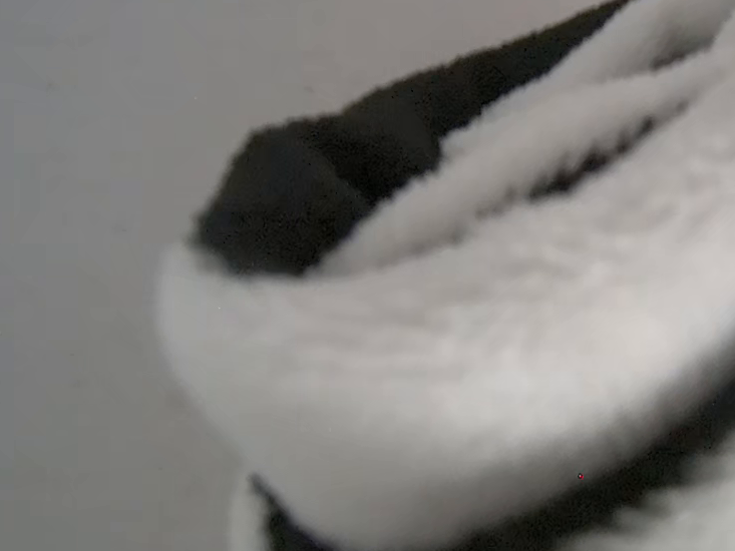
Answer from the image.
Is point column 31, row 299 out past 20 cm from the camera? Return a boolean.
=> False
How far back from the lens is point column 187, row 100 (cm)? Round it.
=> 11 cm.
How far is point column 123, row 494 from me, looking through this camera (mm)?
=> 104 mm.
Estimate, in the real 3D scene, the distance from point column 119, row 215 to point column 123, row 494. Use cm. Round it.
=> 3 cm.
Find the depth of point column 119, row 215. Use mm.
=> 104 mm.
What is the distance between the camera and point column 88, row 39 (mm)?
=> 104 mm.
